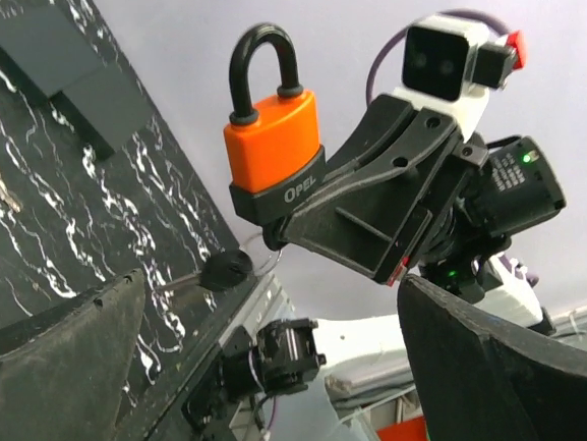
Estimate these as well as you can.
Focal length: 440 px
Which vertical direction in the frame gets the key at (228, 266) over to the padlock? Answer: up
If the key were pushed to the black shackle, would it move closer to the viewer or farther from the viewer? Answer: closer
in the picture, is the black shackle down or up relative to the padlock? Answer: up
